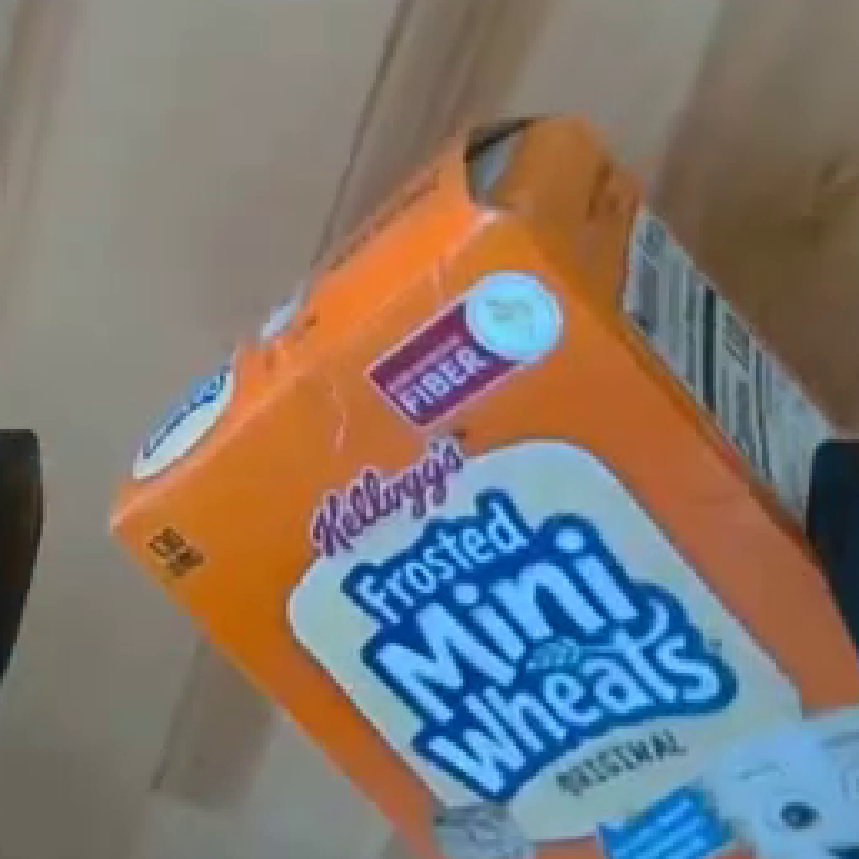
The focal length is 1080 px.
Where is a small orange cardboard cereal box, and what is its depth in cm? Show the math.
Position in the image: (537, 554)
Endpoints: (293, 719), (765, 486)
Span in the image = √((765 − 293)² + (719 − 486)²) = 526 px
Real span ≈ 5.6 cm
Depth = focal length × real span ÷ span in the image = 1080 × 5.6 ÷ 526 = 11.5 cm
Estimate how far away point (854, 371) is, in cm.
16.1
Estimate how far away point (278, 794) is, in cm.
19.4
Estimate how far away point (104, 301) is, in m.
0.17
